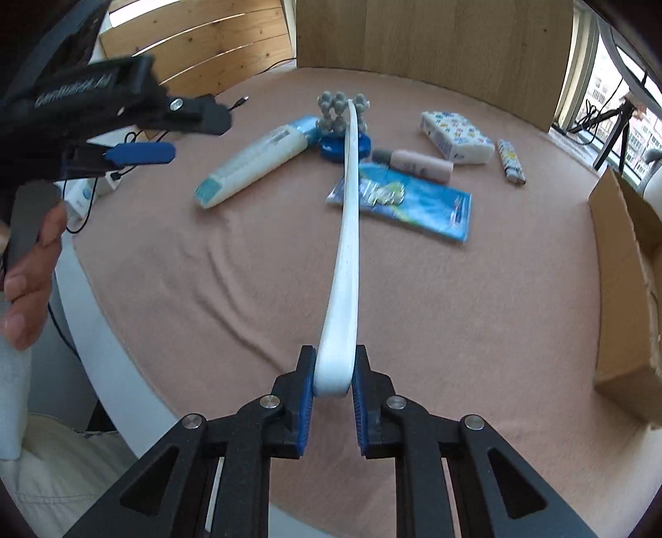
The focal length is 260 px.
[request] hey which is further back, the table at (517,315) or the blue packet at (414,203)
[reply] the blue packet
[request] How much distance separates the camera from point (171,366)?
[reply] 0.144 meters
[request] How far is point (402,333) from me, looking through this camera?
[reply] 0.143 meters
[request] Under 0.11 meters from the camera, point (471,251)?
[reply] nope
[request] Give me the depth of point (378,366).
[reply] 0.136 meters
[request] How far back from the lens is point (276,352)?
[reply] 0.144 meters
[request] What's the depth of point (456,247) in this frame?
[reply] 0.167 meters
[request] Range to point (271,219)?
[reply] 0.192 meters
